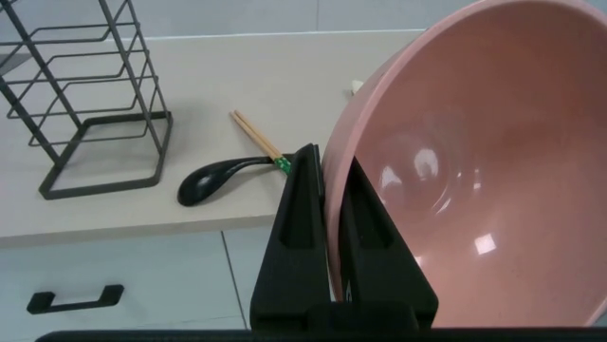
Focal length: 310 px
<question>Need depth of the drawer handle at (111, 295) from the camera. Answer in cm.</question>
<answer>38.3 cm</answer>
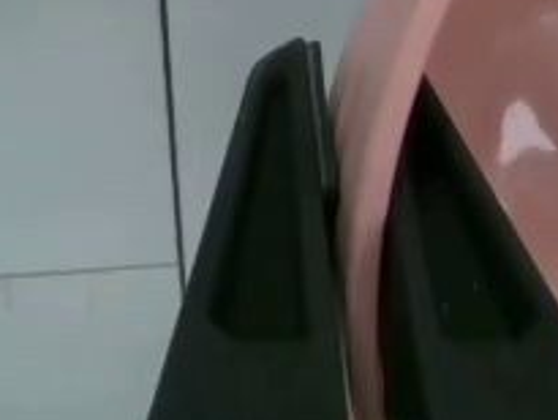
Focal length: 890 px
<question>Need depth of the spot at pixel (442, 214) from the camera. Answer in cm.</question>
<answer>8.9 cm</answer>
